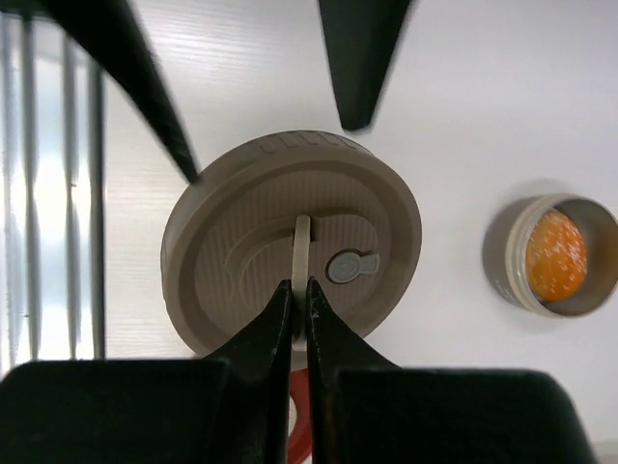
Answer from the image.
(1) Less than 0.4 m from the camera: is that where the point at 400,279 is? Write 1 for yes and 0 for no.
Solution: 1
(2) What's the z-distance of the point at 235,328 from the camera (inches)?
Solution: It's about 6.5 in away.
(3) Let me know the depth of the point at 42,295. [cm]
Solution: Close to 30.8 cm.
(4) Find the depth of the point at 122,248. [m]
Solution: Roughly 0.318 m.
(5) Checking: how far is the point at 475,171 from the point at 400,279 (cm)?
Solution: Looks like 23.8 cm.
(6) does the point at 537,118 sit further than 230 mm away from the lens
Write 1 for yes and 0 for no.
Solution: 1
